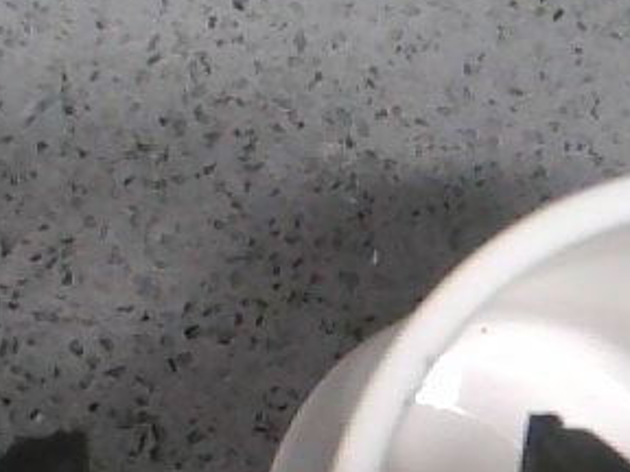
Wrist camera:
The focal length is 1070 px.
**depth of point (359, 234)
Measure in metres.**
~0.193m

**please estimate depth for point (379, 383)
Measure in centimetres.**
~10.2cm

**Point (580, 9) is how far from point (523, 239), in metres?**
~0.116m

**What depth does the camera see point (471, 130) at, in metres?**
~0.201m

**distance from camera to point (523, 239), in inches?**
~4.3in

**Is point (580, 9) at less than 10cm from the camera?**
nope

